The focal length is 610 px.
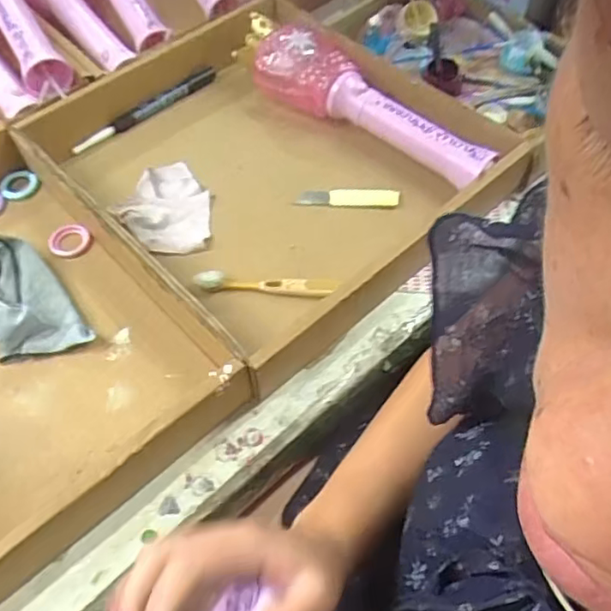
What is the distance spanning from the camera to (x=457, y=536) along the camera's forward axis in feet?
0.974

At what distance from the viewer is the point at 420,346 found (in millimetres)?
537

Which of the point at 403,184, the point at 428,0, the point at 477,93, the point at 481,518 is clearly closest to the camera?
the point at 481,518

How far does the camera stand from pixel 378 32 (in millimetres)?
720

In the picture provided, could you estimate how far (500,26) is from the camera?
707 mm

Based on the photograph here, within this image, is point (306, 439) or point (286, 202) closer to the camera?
point (306, 439)

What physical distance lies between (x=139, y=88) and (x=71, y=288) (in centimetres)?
26.9

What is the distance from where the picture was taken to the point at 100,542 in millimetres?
438

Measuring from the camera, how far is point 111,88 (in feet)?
2.165

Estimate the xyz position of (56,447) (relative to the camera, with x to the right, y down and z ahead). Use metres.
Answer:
(-0.193, 0.110, 0.475)

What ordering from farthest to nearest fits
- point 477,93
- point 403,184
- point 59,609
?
point 477,93 > point 403,184 > point 59,609

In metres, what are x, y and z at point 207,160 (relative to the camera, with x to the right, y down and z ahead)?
(-0.102, -0.151, 0.641)

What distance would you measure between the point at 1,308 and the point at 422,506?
373 millimetres

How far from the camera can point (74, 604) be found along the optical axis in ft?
1.369

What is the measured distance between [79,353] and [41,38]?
374mm

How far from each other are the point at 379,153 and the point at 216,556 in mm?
432

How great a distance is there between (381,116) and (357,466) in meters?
0.364

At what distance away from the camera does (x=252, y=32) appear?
0.664 metres

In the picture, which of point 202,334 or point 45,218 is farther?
point 45,218

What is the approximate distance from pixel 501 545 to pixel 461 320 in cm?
11.0

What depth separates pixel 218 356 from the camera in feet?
1.549

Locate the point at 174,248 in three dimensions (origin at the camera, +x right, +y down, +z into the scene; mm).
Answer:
(-122, -53, 573)
